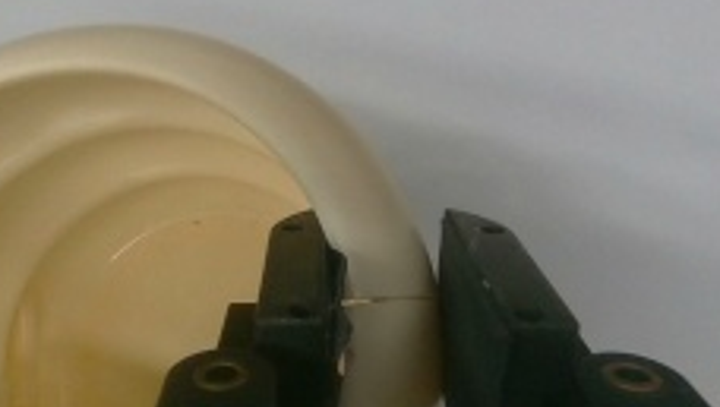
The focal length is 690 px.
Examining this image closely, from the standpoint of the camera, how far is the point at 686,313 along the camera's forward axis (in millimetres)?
208

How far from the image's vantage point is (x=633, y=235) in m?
0.217

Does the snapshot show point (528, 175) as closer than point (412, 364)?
No

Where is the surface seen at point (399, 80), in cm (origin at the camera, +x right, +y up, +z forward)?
(1.3, 4.2, 23.9)

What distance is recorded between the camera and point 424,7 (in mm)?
248

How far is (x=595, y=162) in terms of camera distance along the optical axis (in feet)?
0.738

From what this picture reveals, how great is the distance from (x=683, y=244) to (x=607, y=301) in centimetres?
3.0

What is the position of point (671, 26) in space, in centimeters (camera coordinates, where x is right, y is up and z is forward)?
(10.4, 5.9, 23.9)

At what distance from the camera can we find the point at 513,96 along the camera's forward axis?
0.234 metres

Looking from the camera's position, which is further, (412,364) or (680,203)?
(680,203)

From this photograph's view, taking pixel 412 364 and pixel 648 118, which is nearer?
pixel 412 364

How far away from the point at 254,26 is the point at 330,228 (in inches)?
6.63

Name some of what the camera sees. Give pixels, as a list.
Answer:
- cup (45, 294)

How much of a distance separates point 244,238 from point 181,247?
0.017m

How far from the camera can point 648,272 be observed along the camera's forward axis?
0.696 feet

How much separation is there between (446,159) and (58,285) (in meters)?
0.126

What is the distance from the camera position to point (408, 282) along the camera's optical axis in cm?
9.7

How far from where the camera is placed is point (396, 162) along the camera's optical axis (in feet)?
0.752
